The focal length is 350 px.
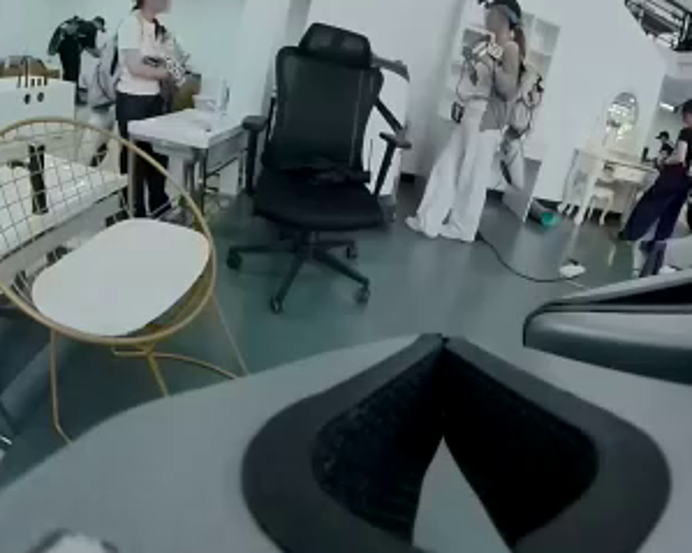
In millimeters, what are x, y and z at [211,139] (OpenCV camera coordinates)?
(-697, -641, 1671)

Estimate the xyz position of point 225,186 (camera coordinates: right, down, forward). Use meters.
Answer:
(-0.874, -0.603, 2.473)

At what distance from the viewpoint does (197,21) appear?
4.362m

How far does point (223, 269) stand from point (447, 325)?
1.005 meters

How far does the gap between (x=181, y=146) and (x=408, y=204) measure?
1.662 m

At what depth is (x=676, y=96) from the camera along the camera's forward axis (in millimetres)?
3450

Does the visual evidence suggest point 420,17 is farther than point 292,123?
Yes

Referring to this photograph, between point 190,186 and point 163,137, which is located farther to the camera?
point 190,186

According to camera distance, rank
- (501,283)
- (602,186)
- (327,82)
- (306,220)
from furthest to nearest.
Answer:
(602,186)
(501,283)
(327,82)
(306,220)

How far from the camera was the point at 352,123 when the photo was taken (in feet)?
5.086

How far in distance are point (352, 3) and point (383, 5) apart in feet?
0.889

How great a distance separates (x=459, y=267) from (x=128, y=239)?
1.603 meters

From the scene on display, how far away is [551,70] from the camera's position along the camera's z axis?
2.507 metres

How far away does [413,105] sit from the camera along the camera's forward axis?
9.248ft

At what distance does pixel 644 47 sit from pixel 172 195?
4.648m

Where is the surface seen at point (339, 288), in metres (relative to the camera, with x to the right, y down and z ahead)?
(-0.032, 0.053, 1.636)

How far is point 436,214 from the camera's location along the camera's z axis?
2.190 m

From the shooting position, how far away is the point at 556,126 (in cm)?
278.2

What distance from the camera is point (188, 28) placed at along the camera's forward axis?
4.429 metres

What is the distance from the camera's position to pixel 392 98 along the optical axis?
183.7 cm

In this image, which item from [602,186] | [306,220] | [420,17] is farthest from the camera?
[602,186]

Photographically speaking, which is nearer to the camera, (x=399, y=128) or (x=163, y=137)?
(x=163, y=137)

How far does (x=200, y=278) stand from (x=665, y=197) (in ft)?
11.368
